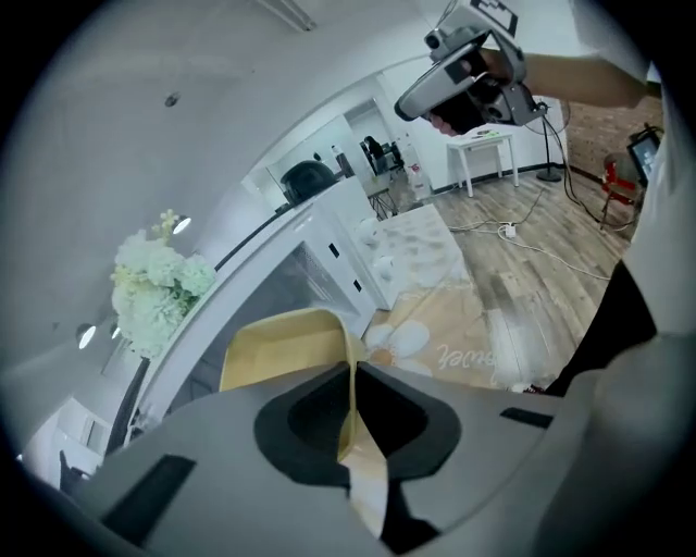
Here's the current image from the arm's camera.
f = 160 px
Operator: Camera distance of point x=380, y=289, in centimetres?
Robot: Maybe 30.0 cm.
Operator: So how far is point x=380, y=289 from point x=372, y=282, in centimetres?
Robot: Roughly 2.2 cm.
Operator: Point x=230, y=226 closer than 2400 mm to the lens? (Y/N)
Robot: N
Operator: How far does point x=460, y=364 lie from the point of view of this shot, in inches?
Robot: It's roughly 8.2 in from the lens.
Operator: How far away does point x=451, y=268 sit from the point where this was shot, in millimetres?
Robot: About 343 mm from the camera.
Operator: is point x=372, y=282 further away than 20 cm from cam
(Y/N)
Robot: Y
